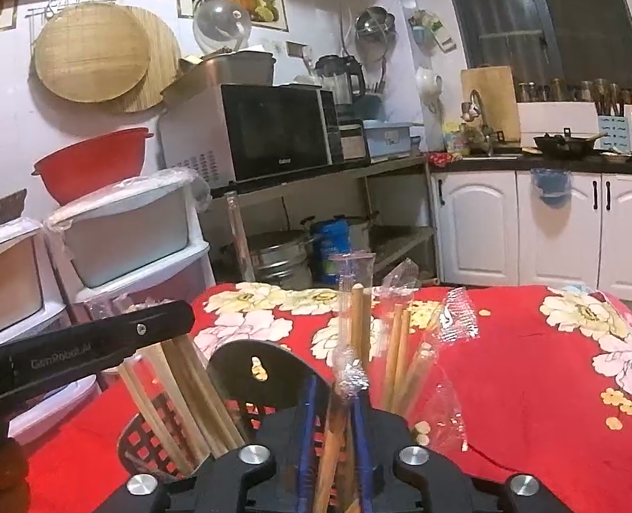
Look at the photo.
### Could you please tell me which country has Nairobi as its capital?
Kenya

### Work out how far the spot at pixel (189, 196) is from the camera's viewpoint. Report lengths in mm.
796

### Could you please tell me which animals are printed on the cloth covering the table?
The cloth is printed with flowers rather than animals.

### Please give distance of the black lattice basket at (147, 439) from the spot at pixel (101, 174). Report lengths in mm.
628

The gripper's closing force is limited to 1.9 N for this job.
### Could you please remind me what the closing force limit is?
The closing force limit is 1.9 N.

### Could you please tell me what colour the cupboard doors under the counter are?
The cupboard doors under the counter are white.

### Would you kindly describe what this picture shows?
A gripper holds wooden chopsticks over a table with a floral cloth and a dark basket, in a kitchen with a microwave on a metal shelf, storage drawers, hanging round trays and a counter with cupboards.

